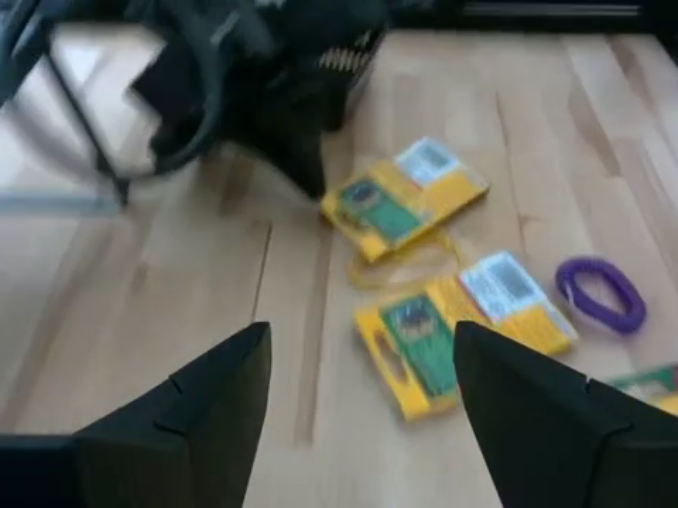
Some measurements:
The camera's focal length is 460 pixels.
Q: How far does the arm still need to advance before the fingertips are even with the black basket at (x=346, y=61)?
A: 31.9 cm ahead.
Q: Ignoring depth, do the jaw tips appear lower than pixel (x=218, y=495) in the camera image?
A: No.
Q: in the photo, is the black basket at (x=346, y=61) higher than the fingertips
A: Yes.
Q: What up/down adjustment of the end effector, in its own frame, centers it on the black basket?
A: Nudge it 8.0 cm up.
